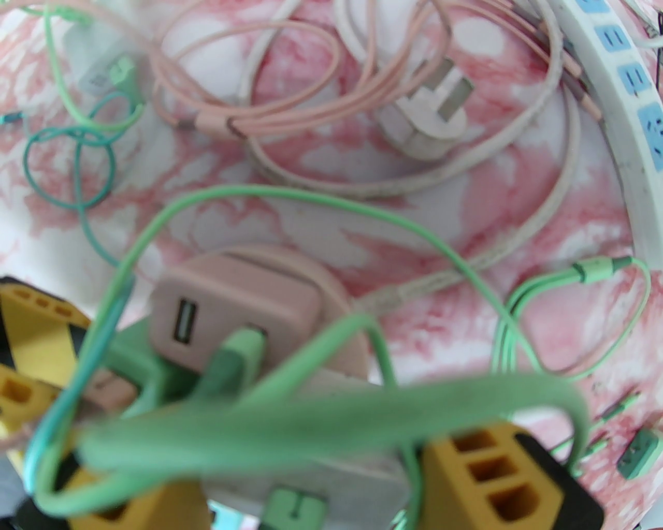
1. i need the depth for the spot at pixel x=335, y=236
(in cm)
14.9
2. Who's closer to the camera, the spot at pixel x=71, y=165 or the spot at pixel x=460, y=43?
spot at pixel x=460, y=43
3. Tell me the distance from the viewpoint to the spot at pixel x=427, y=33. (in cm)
13.4
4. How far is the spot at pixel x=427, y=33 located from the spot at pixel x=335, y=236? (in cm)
11.0
